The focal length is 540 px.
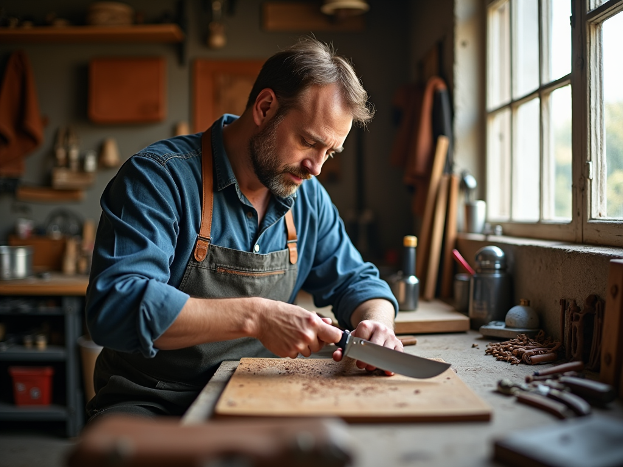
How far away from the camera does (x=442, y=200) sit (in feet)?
8.92

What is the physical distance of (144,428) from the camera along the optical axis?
2.57ft

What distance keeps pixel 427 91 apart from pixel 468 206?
724 millimetres

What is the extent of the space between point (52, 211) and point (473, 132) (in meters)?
3.08

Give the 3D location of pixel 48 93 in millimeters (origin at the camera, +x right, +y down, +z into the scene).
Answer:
(-1980, -1051, 4086)

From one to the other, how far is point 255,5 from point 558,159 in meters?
2.76

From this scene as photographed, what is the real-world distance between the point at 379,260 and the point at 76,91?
261 centimetres

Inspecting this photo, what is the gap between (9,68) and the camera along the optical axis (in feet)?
13.0

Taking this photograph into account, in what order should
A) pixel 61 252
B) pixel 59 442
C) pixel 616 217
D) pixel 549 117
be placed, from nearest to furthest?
pixel 616 217, pixel 549 117, pixel 59 442, pixel 61 252

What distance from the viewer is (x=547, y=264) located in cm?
177

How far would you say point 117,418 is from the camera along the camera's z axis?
84 centimetres

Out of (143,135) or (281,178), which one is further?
(143,135)

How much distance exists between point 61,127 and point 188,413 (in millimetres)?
3610

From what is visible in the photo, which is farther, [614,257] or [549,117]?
[549,117]

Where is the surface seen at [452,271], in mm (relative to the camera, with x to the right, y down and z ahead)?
(702, 190, 2707)

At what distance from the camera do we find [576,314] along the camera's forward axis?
152cm

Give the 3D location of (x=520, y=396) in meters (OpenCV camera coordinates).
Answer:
(0.45, 0.35, 1.16)

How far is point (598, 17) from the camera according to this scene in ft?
5.57

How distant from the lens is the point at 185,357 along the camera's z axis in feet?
5.40

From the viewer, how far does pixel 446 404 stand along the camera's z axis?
1.09 metres

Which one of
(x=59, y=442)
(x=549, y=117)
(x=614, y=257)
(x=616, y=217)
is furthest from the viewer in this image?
(x=59, y=442)

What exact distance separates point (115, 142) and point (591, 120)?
336 cm

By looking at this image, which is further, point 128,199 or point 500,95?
point 500,95
